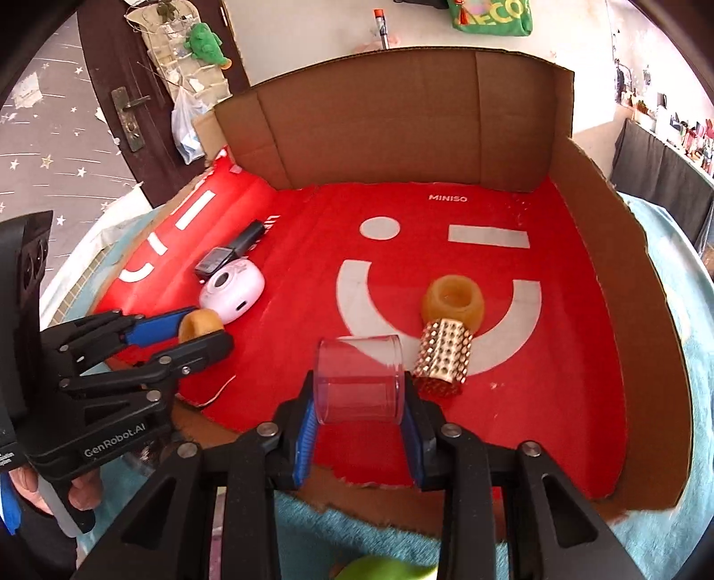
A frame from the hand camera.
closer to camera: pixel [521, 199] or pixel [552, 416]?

pixel [552, 416]

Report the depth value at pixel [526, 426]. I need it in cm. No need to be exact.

around 11 cm

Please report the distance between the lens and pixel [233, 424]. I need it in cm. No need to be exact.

around 13 cm

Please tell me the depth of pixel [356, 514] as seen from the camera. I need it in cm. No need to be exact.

around 7 cm

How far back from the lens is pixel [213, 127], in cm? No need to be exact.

around 23 cm

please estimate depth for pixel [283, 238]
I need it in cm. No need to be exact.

around 23 cm

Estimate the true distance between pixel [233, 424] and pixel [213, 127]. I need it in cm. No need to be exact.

around 31 cm

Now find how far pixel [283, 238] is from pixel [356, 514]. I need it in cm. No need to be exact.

around 22 cm

